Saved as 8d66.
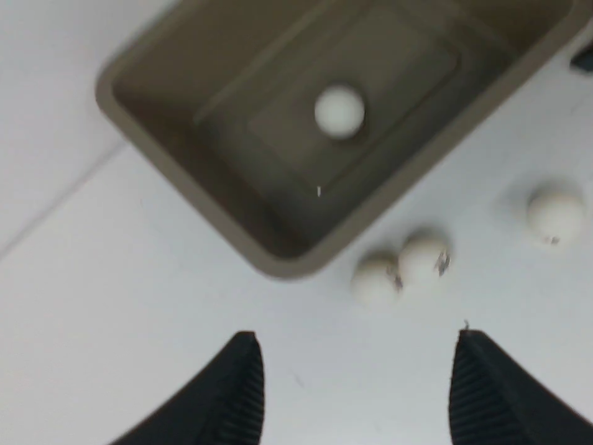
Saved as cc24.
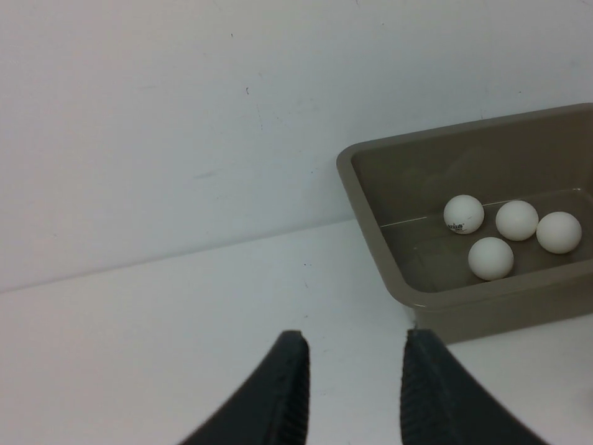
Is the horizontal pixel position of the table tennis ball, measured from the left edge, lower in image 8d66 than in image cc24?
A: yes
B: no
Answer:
A
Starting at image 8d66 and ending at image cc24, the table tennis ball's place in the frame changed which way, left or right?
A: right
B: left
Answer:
A
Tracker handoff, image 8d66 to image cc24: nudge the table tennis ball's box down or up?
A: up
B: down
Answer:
B
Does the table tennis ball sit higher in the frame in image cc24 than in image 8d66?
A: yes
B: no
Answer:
B
